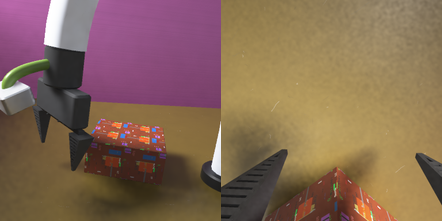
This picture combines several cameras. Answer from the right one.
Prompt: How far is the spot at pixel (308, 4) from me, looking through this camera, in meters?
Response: ~0.110 meters.

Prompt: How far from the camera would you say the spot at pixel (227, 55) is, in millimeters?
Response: ~124 millimeters.

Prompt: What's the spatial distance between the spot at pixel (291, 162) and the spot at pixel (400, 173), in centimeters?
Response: ~12.6 centimeters.

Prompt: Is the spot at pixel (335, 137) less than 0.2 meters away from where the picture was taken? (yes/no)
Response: Yes.

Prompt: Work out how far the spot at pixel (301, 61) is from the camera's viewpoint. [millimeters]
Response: ~125 millimeters.

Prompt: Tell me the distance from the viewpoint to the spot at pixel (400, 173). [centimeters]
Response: ~16.5 centimeters.

